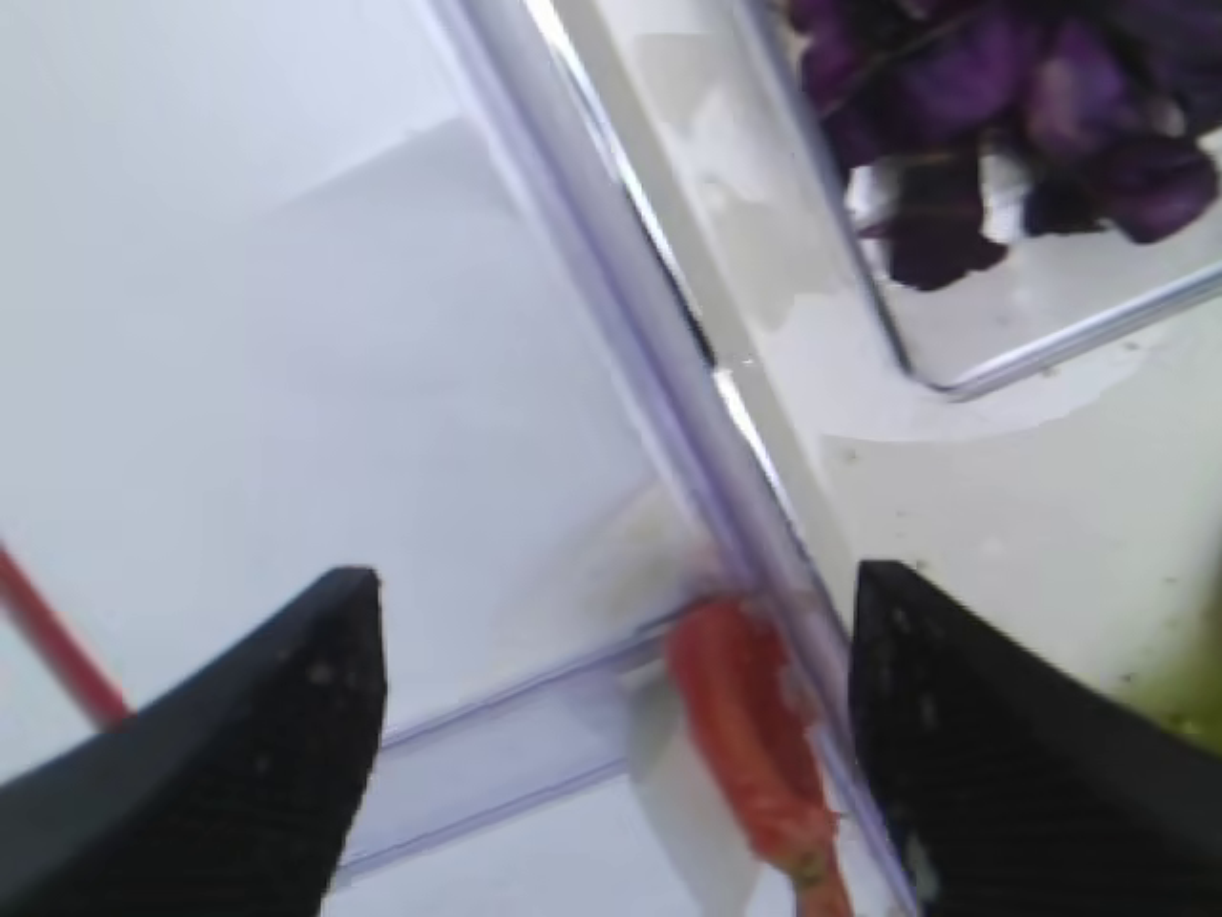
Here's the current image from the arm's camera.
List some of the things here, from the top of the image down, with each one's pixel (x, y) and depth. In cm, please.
- purple leafy vegetable: [833, 60], 16.7 cm
- purple leafy vegetable: [976, 69], 16.5 cm
- clear plastic container: [718, 88], 18.9 cm
- purple leafy vegetable: [1079, 100], 16.8 cm
- purple leafy vegetable: [854, 138], 17.2 cm
- purple leafy vegetable: [1152, 188], 16.1 cm
- purple leafy vegetable: [1054, 205], 18.8 cm
- purple leafy vegetable: [936, 239], 18.7 cm
- clear plastic container: [298, 289], 20.6 cm
- clear plastic tray: [1054, 300], 20.2 cm
- red chili pepper: [728, 665], 18.1 cm
- red stick: [88, 686], 24.2 cm

